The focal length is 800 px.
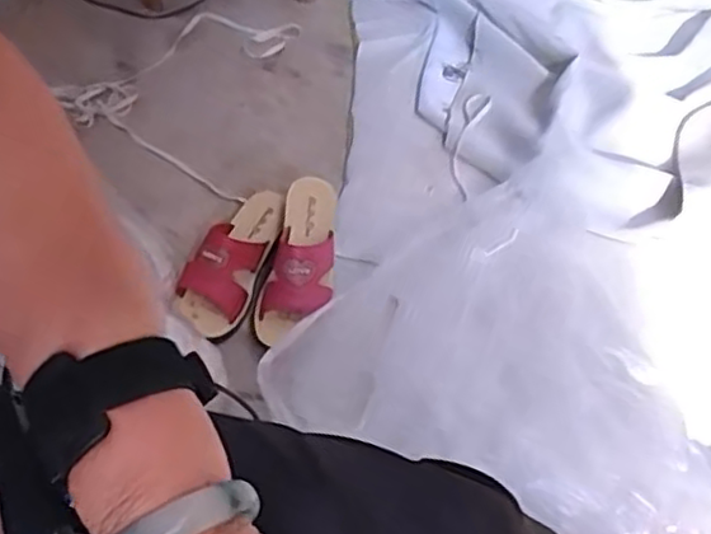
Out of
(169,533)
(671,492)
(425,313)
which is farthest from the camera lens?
(425,313)

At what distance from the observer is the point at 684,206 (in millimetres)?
1062

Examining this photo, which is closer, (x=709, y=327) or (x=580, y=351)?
(x=580, y=351)

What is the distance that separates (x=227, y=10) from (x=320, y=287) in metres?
0.636

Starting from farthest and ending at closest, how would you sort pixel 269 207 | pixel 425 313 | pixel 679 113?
pixel 679 113
pixel 269 207
pixel 425 313

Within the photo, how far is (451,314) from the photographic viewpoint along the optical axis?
90.2cm

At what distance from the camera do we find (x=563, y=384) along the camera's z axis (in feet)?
2.597

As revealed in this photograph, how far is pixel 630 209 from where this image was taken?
106.3 centimetres

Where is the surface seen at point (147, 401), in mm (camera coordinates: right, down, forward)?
(-74, 47, 277)

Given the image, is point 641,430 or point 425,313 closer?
point 641,430

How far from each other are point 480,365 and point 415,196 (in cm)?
32.8

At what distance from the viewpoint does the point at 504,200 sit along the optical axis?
3.499 feet

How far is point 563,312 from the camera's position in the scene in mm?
864

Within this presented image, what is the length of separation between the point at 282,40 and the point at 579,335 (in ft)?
2.366

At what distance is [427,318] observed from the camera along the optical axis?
0.915 m

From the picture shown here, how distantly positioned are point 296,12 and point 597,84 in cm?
51.9

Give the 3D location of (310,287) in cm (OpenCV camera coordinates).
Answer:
(-5.3, 2.4, 91.6)

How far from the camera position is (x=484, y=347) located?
83.8 centimetres

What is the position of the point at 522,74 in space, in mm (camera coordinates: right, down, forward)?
(250, -290, 1219)

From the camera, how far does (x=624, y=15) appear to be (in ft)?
4.473

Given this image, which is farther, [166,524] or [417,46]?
[417,46]

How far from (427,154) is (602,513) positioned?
57.0 cm

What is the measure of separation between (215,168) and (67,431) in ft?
2.804
